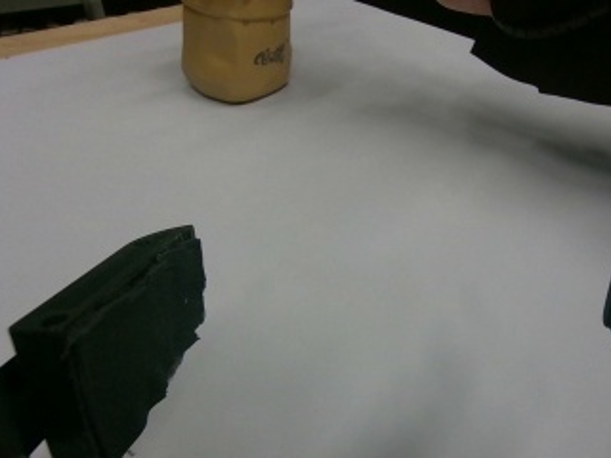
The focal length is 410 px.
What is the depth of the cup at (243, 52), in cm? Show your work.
Actual size ≈ 7.8 cm
Edges: (182, 52), (291, 52)
Size in pixels = 291 - 182 = 109 px
Distance = focal length × actual size / size in pixels = 410 × 7.8 / 109 = 29.3 cm
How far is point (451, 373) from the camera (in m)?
0.17
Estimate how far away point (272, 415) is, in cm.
14.7
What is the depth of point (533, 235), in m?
0.24
